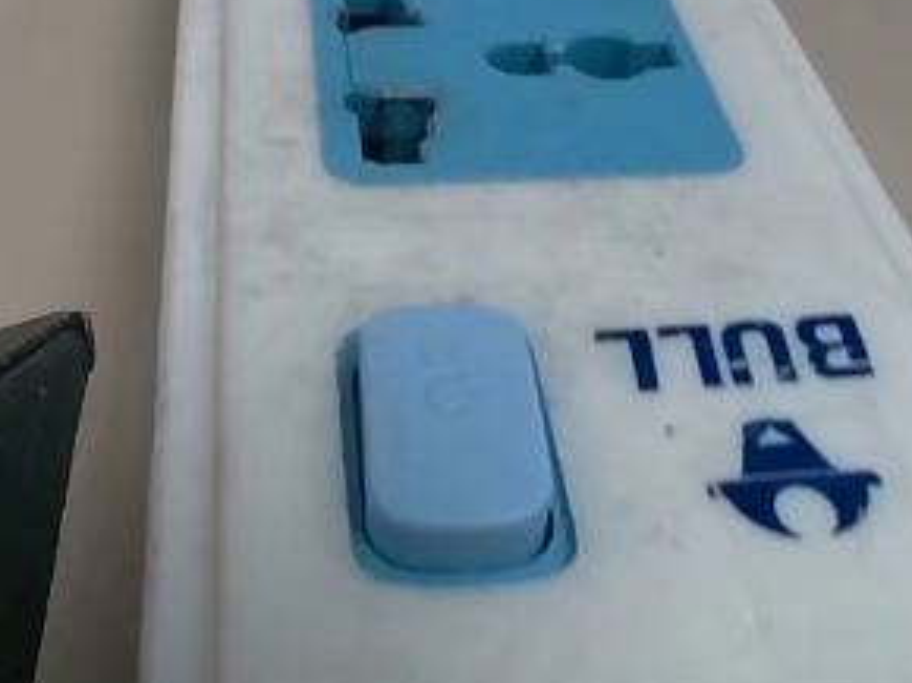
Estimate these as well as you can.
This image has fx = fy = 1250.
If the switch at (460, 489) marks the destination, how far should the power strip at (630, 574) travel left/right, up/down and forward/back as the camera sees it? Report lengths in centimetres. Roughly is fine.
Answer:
left by 1 cm, up by 0 cm and forward by 0 cm
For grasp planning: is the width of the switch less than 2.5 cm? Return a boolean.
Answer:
true
